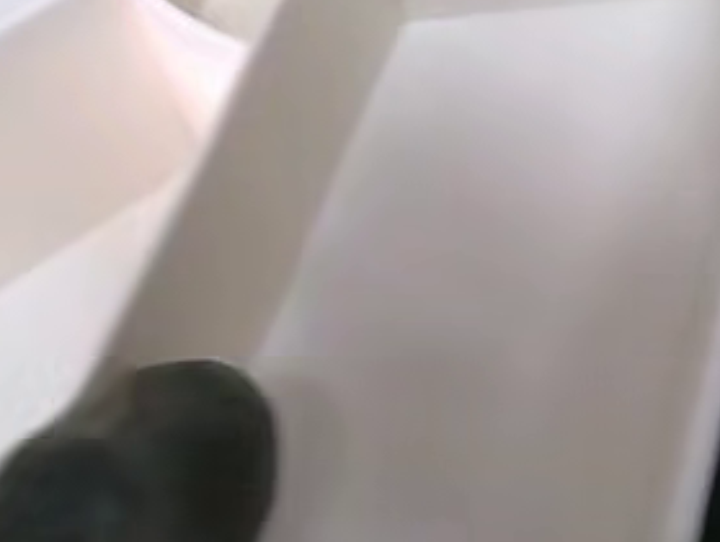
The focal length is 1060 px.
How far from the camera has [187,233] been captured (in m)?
0.11

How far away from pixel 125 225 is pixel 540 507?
0.07 metres

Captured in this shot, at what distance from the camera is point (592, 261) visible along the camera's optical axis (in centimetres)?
13.2

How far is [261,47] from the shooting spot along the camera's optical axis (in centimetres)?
12.1

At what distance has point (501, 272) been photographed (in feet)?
0.44

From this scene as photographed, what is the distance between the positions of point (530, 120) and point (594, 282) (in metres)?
0.03

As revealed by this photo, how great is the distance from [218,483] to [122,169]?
65 millimetres

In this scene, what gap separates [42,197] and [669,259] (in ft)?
0.26

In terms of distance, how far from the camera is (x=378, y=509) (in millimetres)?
116

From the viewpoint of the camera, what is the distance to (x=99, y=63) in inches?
5.40

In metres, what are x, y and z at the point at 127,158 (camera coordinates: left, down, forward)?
(0.030, -0.015, 0.143)

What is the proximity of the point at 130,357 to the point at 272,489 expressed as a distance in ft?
0.06

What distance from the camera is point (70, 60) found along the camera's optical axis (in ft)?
0.44

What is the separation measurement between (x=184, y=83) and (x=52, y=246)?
0.03 meters

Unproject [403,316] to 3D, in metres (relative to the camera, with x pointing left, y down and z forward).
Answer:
(-0.006, 0.006, 0.132)

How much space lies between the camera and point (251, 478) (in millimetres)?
94

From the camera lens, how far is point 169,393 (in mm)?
89

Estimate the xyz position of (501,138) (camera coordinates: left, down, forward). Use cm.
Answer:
(-2.0, -1.8, 14.6)
